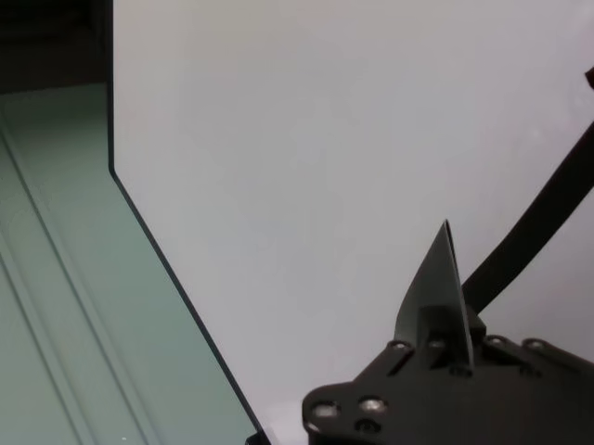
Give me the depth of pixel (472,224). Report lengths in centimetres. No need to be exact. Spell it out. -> Twenty-seven centimetres.
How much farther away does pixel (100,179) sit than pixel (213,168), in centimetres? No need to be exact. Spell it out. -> One hundred nineteen centimetres.
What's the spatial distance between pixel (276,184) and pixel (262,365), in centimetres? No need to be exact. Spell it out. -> Nineteen centimetres.
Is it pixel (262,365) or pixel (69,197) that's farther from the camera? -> Pixel (69,197).
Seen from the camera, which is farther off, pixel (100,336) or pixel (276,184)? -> Pixel (100,336).
